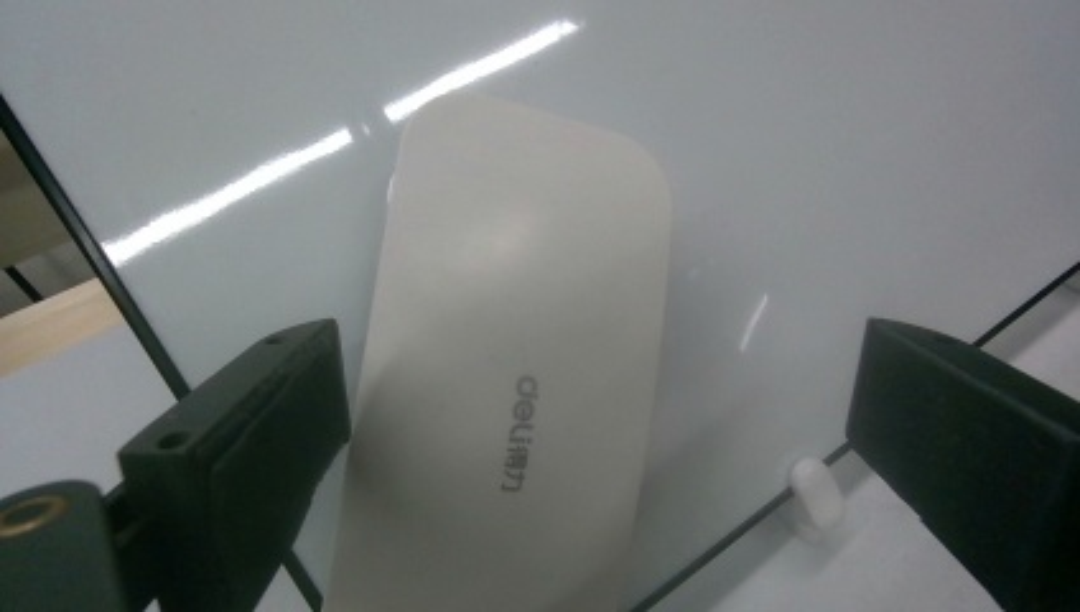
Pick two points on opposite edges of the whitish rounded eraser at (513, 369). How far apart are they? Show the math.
True size ≈ 6.1 cm
Opposite edges: (366, 347), (653, 390)
Apparent size = √((653 - 366)² + (390 - 347)²) = 290 px
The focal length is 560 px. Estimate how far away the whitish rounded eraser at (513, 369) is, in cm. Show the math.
Distance = focal length · true size / apparent size = 560 · 6.1 / 290 = 11.8 cm
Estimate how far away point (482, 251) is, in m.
0.115
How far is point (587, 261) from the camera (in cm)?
12.0
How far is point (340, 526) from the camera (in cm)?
10.9
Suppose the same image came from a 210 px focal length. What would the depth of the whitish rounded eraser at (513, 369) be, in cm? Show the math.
Distance = focal length · true size / apparent size = 210 · 6.1 / 290 = 4.4 cm
